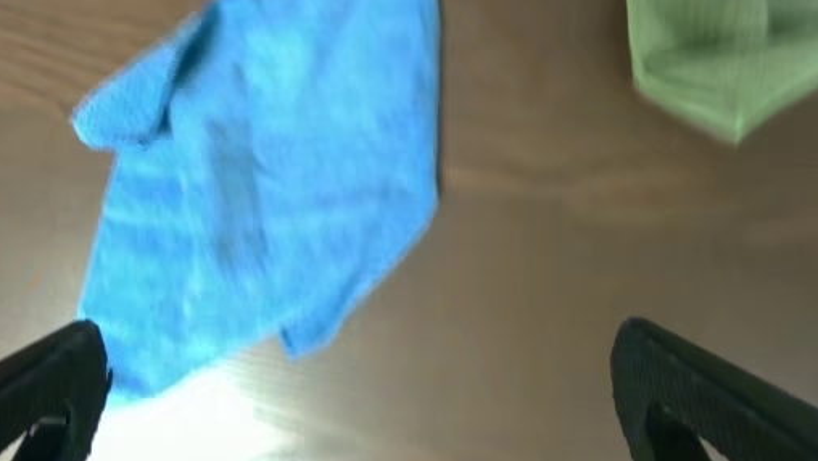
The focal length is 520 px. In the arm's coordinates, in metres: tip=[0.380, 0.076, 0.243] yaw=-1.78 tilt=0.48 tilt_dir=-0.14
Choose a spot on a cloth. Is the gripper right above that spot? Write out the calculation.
Cloth: pixel (264, 121)
Where the gripper would land: (367, 243)
Offset right in the image: about -0.067 m
Offset up in the image: about 0.079 m
Image right, in the arm's axes = (cos(yaw), sin(yaw)) = (cos(-1.78), sin(-1.78)) = (-0.208, -0.978)
Image up, in the arm's axes = (-sin(yaw), cos(yaw)) = (0.978, -0.208)
Move = offset right * image right + offset up * image up = -0.067 * (-0.208, -0.978) + 0.079 * (0.978, -0.208) = (0.091, 0.049) m
Goal = tip + move = (0.380, 0.076) + (0.091, 0.049) = (0.471, 0.125) m
Length of the move = sqrt(0.091^2 + 0.049^2) = 0.103 m
Lined up (within 0.02 m)? 0.103 >= 0.02, so no
